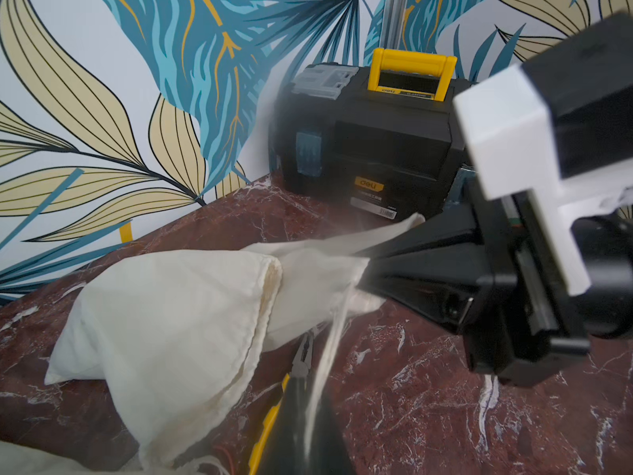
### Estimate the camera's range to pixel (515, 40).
19.5 inches.

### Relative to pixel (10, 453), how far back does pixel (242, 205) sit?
11.8 inches.

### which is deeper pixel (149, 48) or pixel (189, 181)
Pixel (189, 181).

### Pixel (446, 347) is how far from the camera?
14.5 inches.

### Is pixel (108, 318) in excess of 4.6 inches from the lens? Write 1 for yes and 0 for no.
1

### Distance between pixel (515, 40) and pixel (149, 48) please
24.3 inches.

